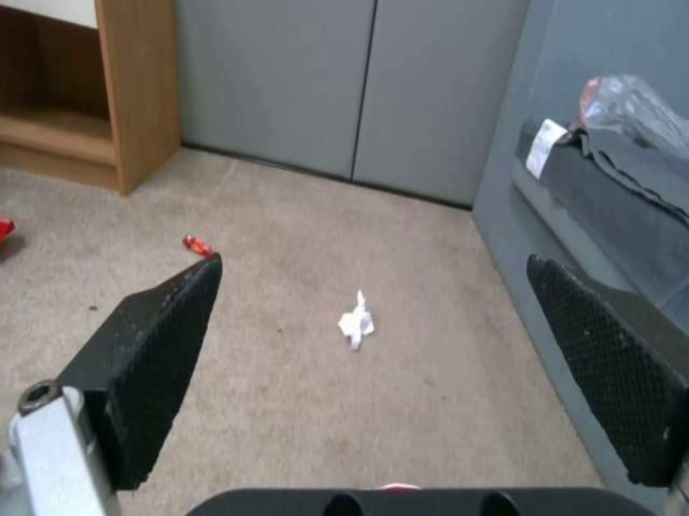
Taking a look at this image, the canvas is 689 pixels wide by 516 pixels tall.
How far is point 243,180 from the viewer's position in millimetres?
957

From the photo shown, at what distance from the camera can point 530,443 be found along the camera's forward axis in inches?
19.96

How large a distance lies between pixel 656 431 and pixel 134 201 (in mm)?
918

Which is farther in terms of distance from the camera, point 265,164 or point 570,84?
point 265,164

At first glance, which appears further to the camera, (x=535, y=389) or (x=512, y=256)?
(x=512, y=256)

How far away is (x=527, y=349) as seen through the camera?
2.165ft

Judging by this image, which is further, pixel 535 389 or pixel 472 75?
pixel 472 75

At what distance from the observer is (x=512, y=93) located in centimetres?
89.7

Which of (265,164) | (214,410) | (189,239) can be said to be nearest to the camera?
(214,410)

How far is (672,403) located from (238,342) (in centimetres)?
53.6

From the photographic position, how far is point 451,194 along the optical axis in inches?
42.24

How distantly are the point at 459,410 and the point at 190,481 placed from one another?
14.57 inches

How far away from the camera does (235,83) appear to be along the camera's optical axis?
99.0cm

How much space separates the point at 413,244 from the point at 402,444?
1.504 ft

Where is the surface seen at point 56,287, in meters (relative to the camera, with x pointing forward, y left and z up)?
(0.572, 0.480, -0.036)

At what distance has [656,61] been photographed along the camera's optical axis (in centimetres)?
73.1

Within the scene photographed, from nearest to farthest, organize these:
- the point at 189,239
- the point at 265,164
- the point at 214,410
the point at 214,410 → the point at 189,239 → the point at 265,164

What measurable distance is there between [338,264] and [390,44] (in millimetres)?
482

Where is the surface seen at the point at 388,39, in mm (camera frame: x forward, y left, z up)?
(915, -107, 429)

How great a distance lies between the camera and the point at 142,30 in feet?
2.676

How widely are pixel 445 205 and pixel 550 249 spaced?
16.48 inches

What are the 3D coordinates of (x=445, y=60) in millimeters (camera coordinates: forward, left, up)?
(925, -257, 392)

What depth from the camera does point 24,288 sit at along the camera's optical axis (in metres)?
0.559
